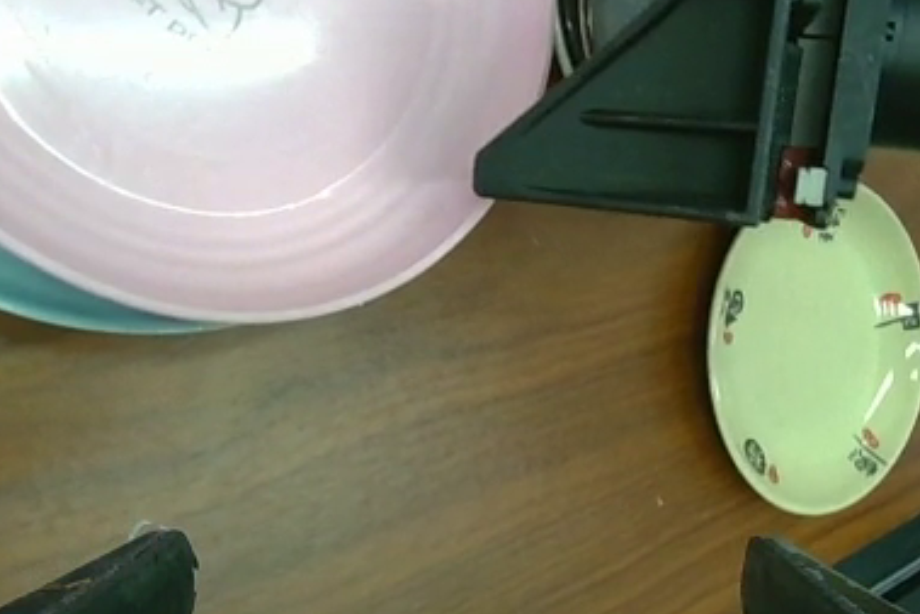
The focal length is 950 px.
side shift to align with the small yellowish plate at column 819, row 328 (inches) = 5.9 to the right
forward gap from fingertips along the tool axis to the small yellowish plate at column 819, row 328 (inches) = 9.3
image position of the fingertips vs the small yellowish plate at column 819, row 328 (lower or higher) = lower
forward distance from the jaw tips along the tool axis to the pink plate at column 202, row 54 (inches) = 6.1
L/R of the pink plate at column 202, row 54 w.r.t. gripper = left
